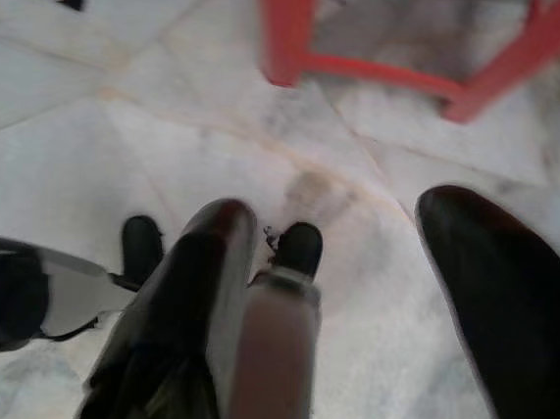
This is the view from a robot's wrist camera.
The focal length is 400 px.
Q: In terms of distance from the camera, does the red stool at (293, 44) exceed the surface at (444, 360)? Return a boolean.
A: false
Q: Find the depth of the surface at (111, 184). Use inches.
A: 26.5in
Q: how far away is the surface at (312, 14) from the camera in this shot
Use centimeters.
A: 37.7cm
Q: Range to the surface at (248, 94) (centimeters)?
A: 64.4cm
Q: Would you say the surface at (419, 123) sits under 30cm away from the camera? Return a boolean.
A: false
